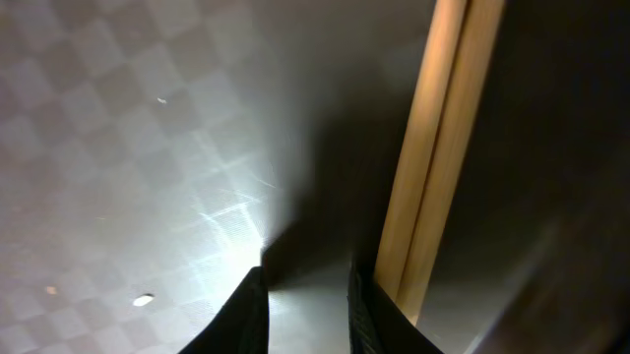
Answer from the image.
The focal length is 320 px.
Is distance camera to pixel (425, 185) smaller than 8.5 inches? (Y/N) Y
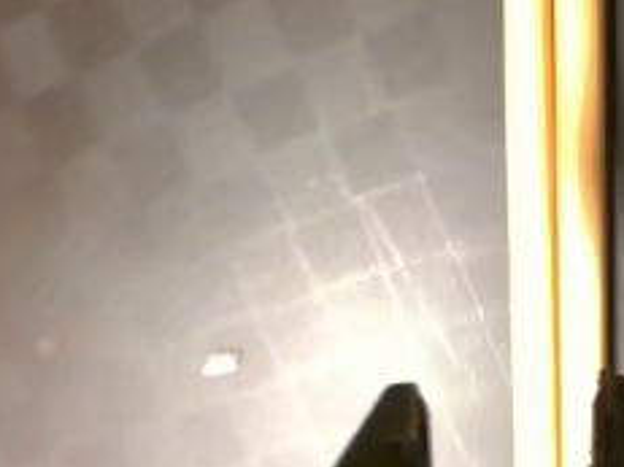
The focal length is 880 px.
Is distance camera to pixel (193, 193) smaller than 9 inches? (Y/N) Y
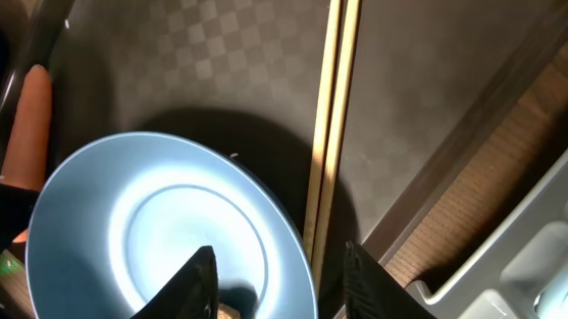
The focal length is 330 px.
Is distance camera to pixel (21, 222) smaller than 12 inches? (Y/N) Y
